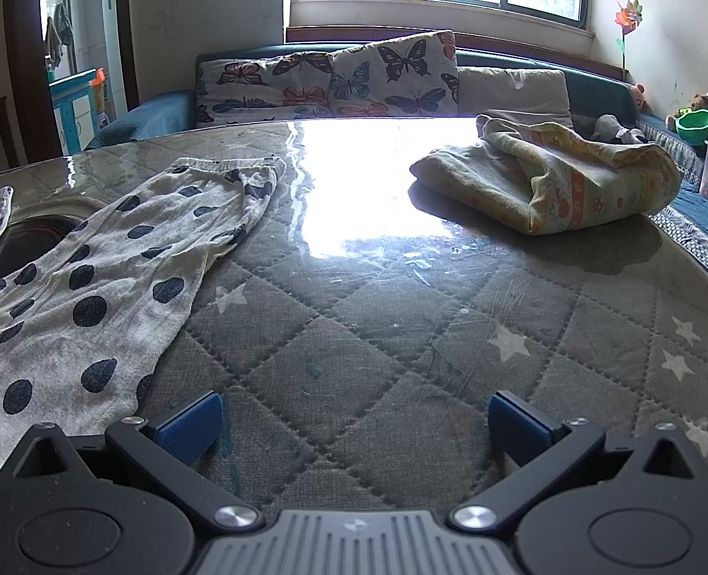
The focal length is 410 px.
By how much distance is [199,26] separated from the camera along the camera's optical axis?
1.572m

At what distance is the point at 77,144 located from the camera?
2568mm

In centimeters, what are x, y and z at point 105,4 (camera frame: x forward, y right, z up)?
(278.1, -248.4, 286.8)

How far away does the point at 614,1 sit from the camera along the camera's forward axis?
1.713 meters

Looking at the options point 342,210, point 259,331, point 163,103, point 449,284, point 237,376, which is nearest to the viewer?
point 237,376

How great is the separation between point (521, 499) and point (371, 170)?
32.9cm

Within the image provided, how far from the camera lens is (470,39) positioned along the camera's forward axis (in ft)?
6.289

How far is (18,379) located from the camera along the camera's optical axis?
147 millimetres

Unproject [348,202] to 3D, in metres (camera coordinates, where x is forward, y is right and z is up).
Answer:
(0.301, -0.004, 0.064)

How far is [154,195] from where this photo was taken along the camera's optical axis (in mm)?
305

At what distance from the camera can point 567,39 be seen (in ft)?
6.976

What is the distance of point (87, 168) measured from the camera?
418 millimetres

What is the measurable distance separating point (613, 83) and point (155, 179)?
2.294 meters

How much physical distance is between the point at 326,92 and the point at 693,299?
163.7 centimetres

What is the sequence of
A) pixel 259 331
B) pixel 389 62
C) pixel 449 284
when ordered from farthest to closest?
pixel 389 62
pixel 449 284
pixel 259 331

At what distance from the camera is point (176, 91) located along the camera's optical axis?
159.7 centimetres

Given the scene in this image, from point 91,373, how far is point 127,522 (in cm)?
13.5

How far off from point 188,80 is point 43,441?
6.857 ft

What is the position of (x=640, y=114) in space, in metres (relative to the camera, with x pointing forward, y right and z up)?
(1.701, 1.574, 0.972)

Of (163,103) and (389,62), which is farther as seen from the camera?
(389,62)

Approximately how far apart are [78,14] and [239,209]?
4407 mm

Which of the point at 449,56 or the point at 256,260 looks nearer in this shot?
the point at 256,260

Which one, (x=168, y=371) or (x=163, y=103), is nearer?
(x=168, y=371)
